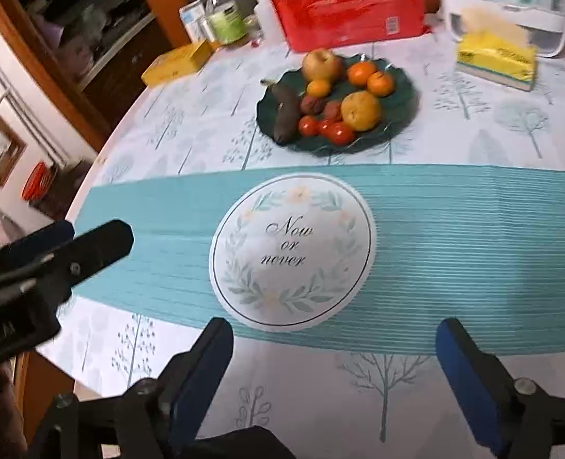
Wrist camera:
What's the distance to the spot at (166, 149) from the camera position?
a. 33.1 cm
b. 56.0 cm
b
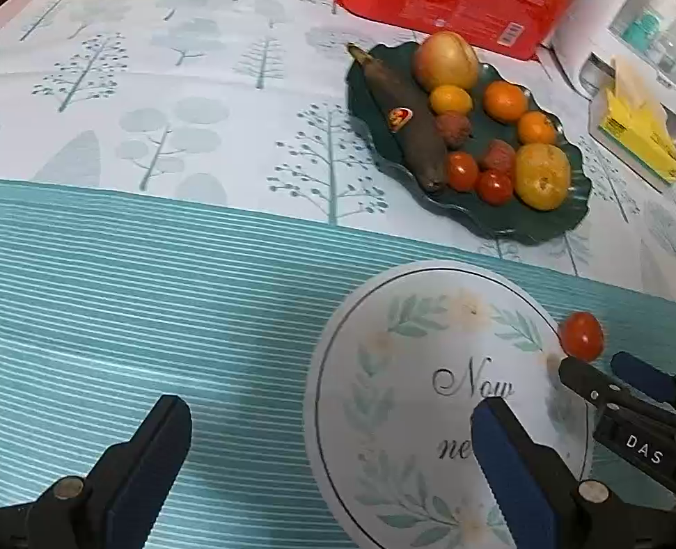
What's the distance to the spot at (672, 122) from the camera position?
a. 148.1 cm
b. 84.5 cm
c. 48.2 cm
c
